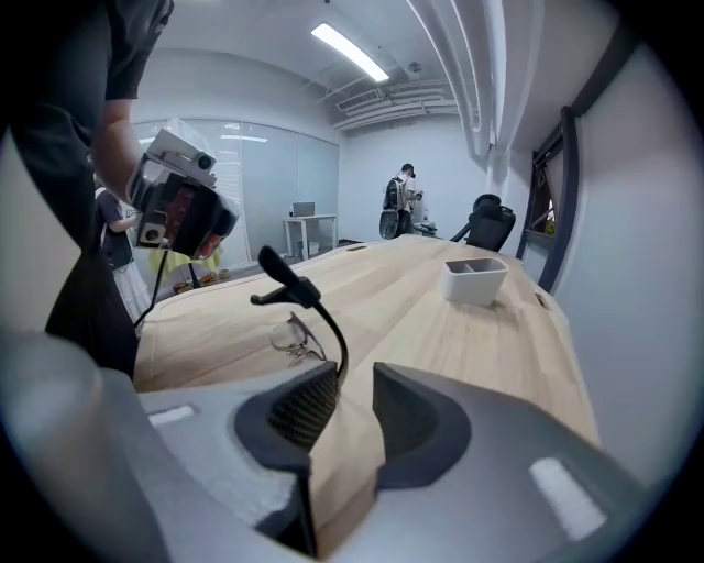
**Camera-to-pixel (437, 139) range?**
Somewhere near 229.2 centimeters.

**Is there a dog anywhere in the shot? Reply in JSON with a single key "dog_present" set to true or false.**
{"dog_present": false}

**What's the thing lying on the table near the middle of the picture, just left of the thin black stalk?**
It's a pair of glasses.

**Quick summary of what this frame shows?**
A fisheye view from a gripper over a light wood table in a white room, with a few people standing around and some equipment in view.

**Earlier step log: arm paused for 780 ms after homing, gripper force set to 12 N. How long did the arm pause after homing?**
It paused for 780 ms.

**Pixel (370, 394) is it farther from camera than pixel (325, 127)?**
no

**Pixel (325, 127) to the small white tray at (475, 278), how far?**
Close to 420.3 centimeters.

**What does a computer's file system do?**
It organises how files are stored, named and found on a storage device.

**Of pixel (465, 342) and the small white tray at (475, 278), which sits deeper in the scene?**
Farther: the small white tray at (475, 278)

